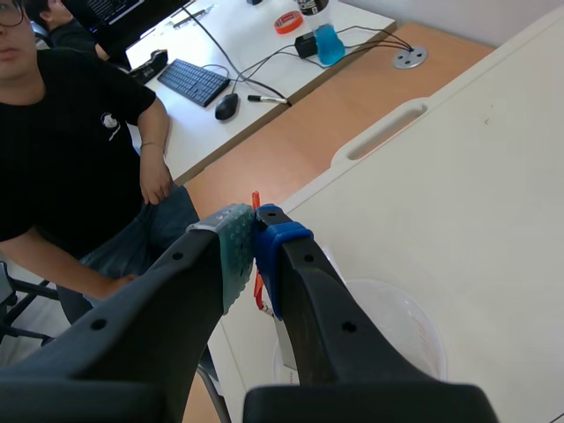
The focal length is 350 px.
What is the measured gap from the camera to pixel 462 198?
0.297 m

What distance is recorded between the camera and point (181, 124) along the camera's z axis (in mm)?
1014

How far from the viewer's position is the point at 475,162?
12.24 inches

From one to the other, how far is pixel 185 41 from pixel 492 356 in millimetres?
1498

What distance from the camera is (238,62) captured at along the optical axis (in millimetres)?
1089

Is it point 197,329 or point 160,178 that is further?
point 160,178

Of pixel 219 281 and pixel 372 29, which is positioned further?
pixel 372 29

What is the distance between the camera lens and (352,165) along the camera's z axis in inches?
14.47

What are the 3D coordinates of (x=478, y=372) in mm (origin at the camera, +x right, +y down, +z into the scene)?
(126, 108, 225)

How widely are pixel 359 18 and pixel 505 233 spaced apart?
2.840ft

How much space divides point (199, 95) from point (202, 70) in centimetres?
14.3

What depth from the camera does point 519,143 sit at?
0.994 ft

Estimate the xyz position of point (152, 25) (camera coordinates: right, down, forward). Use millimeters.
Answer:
(-435, -596, 1106)

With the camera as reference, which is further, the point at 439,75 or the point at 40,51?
the point at 40,51

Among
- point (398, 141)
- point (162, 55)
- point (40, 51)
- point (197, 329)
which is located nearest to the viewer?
point (197, 329)

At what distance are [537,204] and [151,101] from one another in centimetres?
97.8

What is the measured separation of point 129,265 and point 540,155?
1.026m

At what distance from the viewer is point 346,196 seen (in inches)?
13.76

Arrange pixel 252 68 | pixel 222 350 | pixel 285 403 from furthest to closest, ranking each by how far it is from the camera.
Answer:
pixel 252 68 → pixel 222 350 → pixel 285 403

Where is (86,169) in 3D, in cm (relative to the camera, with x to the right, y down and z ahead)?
(-49.6, -9.9, 84.6)

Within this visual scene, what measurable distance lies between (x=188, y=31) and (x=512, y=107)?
1436 mm

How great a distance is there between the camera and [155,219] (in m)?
1.101

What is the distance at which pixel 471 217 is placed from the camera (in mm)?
285
